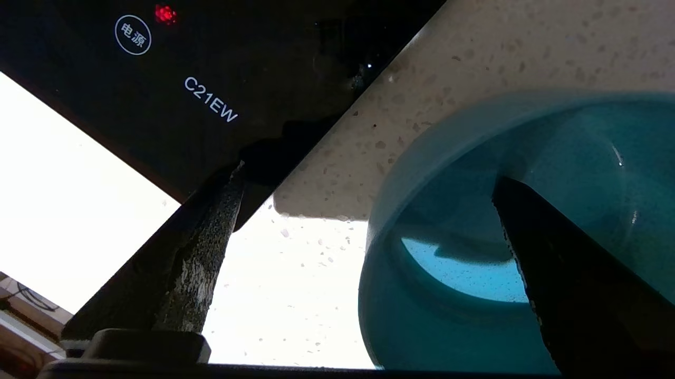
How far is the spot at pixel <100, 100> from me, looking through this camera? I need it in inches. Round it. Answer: 5 inches.
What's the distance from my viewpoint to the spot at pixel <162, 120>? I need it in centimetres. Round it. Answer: 12 centimetres.
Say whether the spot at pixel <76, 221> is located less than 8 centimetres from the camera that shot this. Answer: No.
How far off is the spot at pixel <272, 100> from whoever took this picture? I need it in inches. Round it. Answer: 4 inches.
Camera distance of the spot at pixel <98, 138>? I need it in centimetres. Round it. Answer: 12 centimetres.
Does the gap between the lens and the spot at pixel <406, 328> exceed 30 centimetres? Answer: No.
